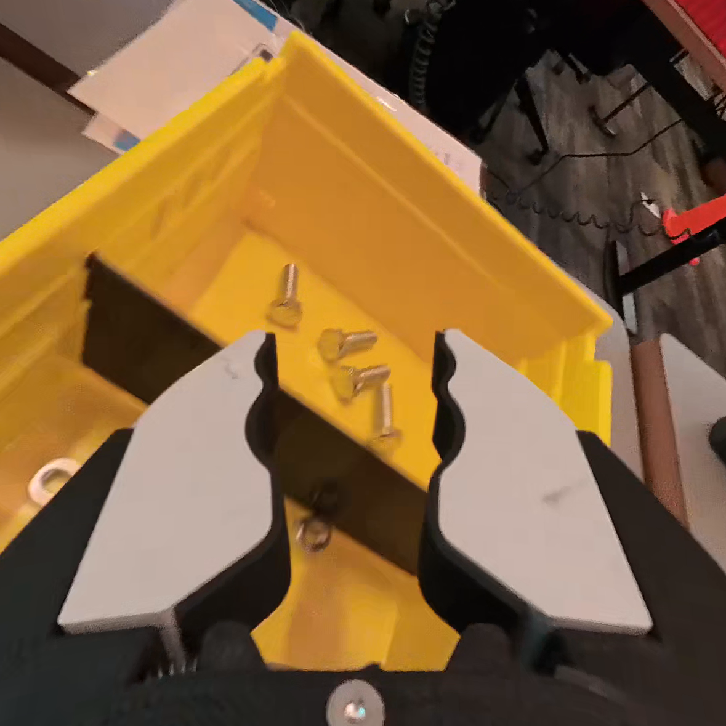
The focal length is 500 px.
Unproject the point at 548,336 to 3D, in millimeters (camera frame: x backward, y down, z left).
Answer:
(-284, -15, -106)

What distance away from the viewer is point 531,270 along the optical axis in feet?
0.846

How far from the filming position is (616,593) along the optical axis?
0.065 m

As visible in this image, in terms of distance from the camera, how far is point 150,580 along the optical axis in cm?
6.6

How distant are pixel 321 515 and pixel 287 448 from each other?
0.053 m

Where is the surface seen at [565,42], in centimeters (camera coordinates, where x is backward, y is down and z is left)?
(-163.4, -104.5, -66.2)

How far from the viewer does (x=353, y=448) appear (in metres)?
0.177

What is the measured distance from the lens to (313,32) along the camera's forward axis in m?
1.707

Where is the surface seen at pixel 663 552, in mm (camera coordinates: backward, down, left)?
(-71, 27, -43)

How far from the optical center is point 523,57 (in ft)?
5.388

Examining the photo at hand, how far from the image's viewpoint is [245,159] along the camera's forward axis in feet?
0.790

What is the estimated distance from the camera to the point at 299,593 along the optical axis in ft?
0.713

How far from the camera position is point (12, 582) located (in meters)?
0.065
